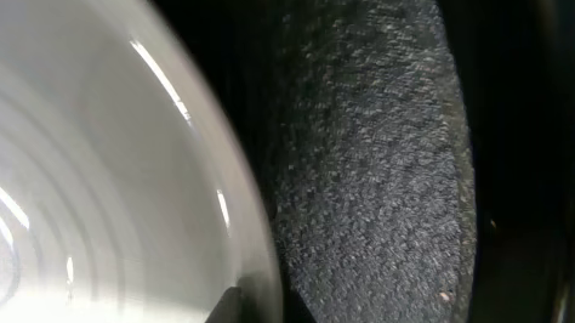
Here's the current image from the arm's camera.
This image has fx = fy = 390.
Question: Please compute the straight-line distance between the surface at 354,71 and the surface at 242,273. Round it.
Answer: about 6 cm

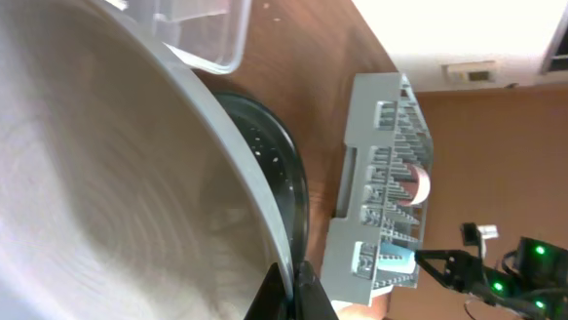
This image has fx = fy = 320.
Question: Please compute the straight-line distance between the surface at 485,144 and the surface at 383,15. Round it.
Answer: about 59 cm

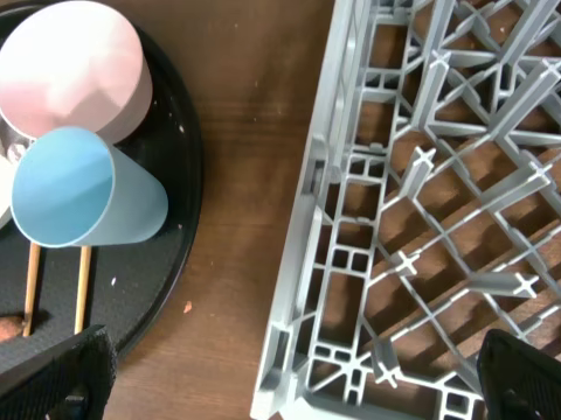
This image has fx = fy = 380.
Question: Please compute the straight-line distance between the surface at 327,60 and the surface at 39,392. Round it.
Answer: about 18 cm

